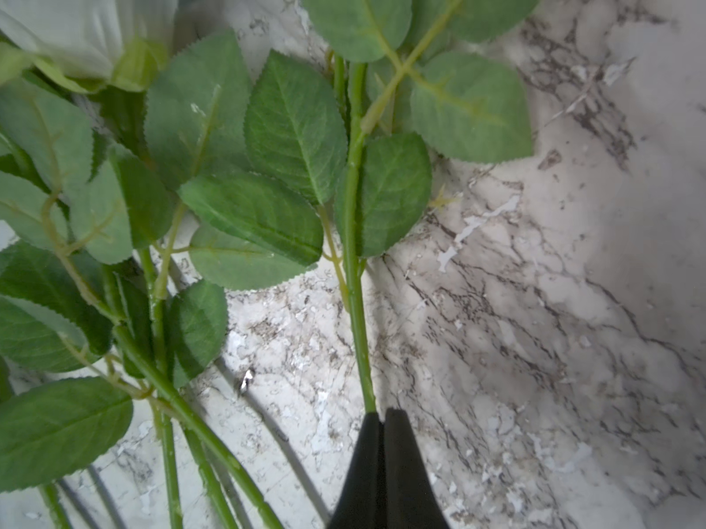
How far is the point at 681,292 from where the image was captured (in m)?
0.12

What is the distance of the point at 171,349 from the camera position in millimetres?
143

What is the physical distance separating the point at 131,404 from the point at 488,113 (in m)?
0.18

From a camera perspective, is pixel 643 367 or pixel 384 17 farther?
pixel 643 367

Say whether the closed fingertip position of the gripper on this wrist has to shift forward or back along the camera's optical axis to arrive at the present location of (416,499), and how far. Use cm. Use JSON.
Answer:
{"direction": "back", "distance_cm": 3.4}

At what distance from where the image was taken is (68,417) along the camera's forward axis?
12.8 cm

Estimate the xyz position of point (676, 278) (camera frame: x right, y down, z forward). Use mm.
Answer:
(140, 6, 116)

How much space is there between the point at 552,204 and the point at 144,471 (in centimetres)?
22.9

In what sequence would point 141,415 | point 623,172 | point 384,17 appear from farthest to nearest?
point 141,415 → point 623,172 → point 384,17

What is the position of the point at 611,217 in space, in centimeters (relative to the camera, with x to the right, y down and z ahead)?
(11.2, -1.9, 11.8)

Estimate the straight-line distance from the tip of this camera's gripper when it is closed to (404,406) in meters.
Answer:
0.05

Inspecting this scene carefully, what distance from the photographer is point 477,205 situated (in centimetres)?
12.6

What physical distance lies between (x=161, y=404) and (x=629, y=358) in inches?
8.09

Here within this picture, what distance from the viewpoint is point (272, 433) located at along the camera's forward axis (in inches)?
5.78

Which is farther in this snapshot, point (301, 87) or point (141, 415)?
point (141, 415)

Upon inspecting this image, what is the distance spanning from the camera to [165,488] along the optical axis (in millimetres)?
157

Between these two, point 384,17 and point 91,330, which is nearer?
point 384,17

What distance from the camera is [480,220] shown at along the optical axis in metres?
0.13

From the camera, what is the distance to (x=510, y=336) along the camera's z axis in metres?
0.13

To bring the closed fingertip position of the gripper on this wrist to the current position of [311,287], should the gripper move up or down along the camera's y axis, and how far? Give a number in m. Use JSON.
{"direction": "up", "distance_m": 0.040}

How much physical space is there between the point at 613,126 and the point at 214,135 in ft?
0.55

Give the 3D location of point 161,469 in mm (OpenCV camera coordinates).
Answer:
(-95, 96, 157)

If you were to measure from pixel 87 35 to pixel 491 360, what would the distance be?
0.610 ft

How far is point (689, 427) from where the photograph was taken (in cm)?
11.8

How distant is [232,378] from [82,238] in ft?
0.27

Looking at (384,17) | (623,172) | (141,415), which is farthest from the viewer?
(141,415)

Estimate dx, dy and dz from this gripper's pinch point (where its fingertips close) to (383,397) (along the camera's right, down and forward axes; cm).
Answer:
(0.6, 0.8, 4.3)
